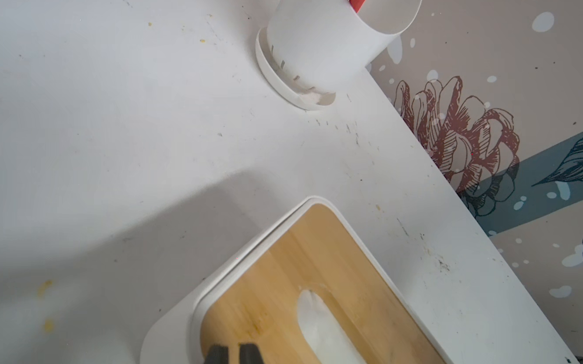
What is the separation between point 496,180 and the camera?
1.911 feet

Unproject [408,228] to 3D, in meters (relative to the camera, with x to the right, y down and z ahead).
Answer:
(0.132, 0.051, 0.377)

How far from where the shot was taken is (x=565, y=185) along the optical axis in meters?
0.538

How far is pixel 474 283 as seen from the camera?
1.357 ft

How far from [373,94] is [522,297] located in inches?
13.88

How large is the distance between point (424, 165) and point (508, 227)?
204 millimetres

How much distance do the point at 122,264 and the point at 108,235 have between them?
0.018 meters

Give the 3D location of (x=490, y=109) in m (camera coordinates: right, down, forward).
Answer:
(0.321, -0.111, 0.564)

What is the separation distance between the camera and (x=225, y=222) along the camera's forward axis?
20.5cm

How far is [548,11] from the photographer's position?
19.78 inches

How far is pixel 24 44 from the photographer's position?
165mm

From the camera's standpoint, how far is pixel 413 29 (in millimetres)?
598

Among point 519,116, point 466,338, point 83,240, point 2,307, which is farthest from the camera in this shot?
point 519,116

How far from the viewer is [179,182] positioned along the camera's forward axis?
19.4 cm

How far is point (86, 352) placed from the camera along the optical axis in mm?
117

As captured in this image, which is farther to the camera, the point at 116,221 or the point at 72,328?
the point at 116,221

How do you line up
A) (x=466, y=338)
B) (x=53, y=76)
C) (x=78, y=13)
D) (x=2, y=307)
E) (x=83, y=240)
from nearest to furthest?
(x=2, y=307), (x=83, y=240), (x=53, y=76), (x=78, y=13), (x=466, y=338)

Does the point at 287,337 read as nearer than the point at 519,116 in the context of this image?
Yes

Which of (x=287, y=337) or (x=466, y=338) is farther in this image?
(x=466, y=338)

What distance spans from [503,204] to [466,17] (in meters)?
0.301

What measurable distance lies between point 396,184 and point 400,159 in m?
0.065

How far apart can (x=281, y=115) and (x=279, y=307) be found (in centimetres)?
22.4

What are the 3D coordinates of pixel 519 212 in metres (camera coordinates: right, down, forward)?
(0.373, 0.049, 0.577)
